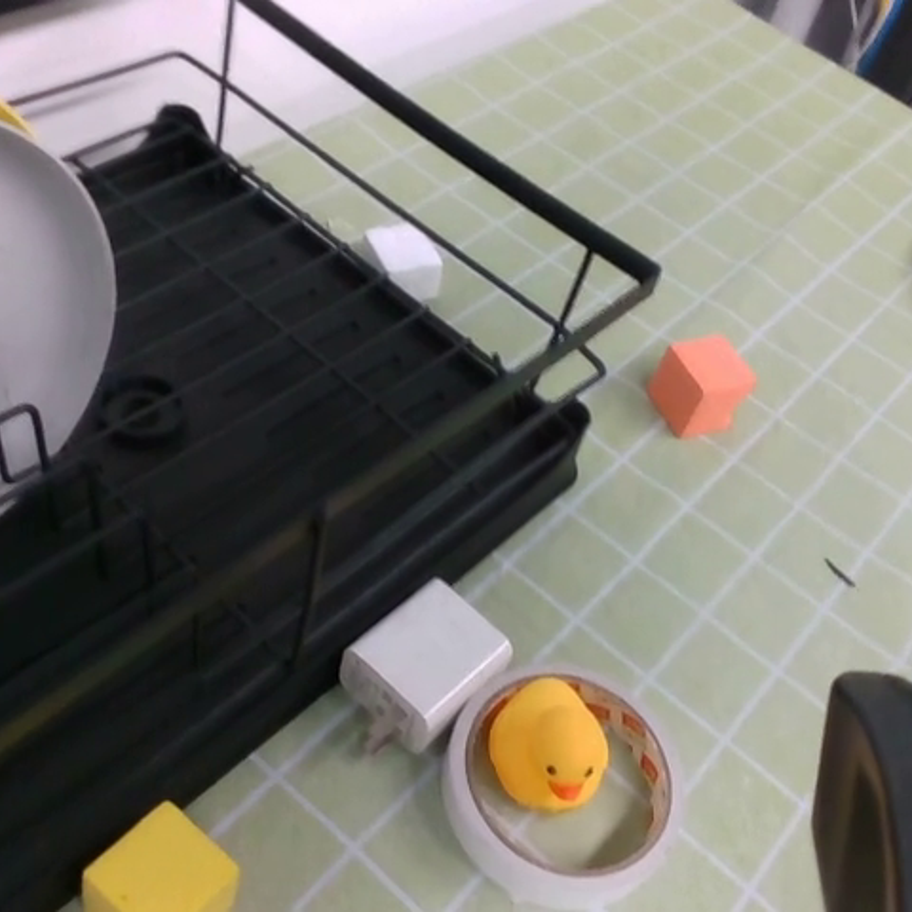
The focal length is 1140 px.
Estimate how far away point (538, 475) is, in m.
0.534
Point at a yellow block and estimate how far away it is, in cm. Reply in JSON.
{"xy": [160, 867], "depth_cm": 37.9}
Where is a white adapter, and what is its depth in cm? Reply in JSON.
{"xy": [424, 662], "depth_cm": 45.4}
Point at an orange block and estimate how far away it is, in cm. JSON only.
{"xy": [700, 386], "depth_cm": 59.8}
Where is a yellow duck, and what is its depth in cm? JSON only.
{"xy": [544, 743], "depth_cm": 44.1}
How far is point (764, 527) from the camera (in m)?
0.581
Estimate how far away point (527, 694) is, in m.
0.458
